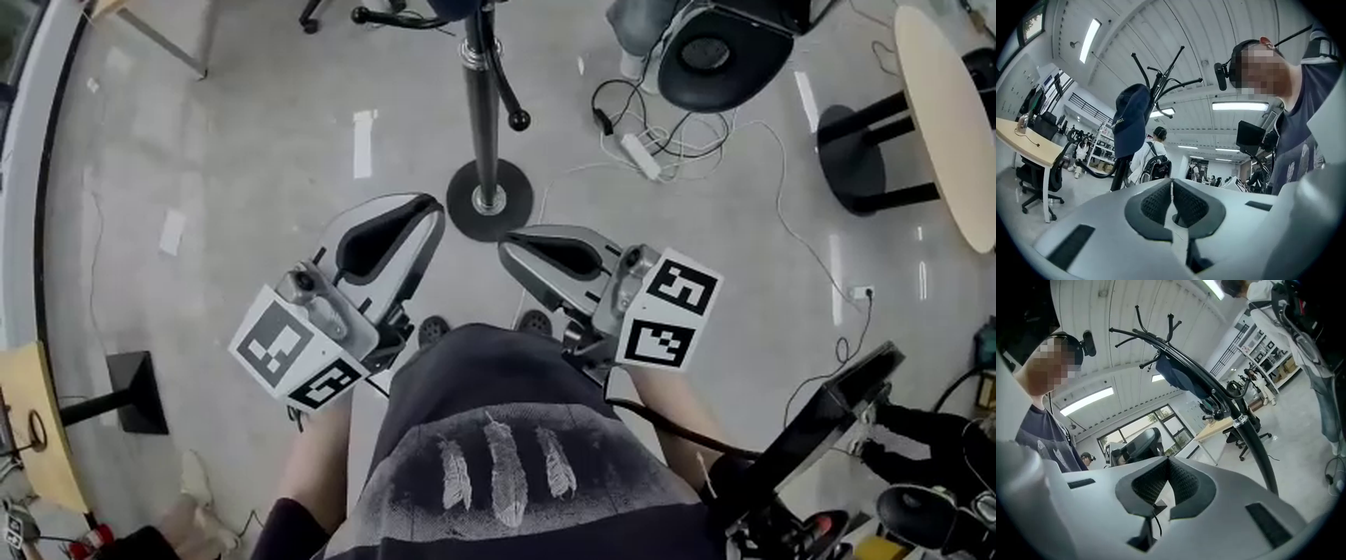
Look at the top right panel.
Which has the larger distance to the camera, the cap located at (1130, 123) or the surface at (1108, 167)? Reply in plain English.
Farther: the surface at (1108, 167)
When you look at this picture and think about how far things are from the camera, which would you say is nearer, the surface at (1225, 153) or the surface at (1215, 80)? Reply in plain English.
The surface at (1215, 80), it seems.
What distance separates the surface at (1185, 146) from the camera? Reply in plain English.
Its depth is about 464 centimetres.
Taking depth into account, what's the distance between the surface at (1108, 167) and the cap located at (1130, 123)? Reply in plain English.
Looks like 337 centimetres.
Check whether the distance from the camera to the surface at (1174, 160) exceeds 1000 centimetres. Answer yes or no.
No.
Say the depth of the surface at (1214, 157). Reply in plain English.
The surface at (1214, 157) sits about 482 centimetres away.
